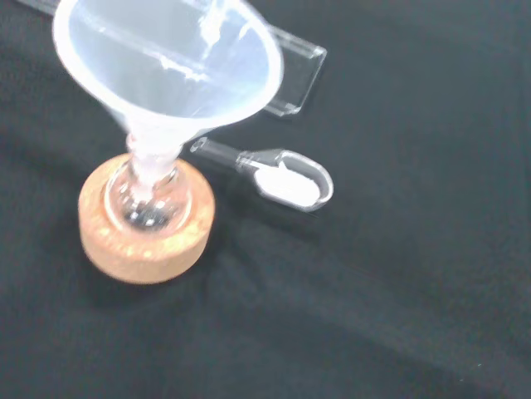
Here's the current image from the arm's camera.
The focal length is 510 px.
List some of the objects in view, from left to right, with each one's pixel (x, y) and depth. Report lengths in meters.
cork ring stand: [130, 258], 0.286 m
round-bottom glass flask: [148, 195], 0.290 m
white powder: [283, 184], 0.370 m
clear plastic scoop: [288, 178], 0.371 m
clear plastic tray: [304, 60], 0.480 m

